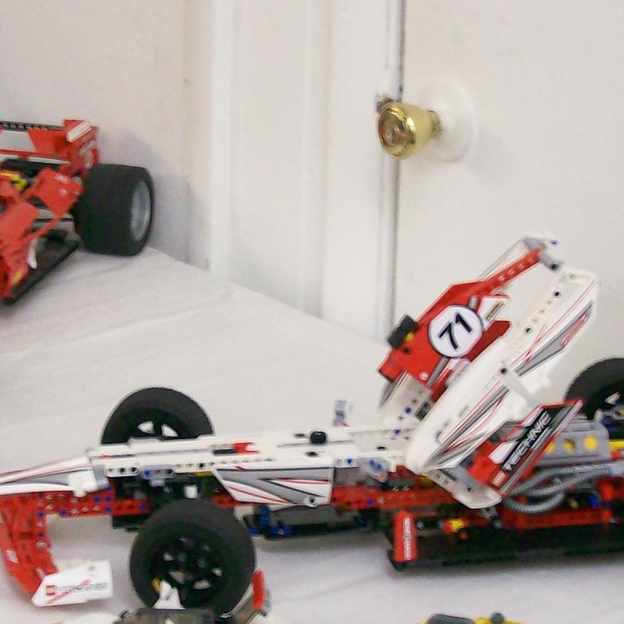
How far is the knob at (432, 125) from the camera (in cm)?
228.3
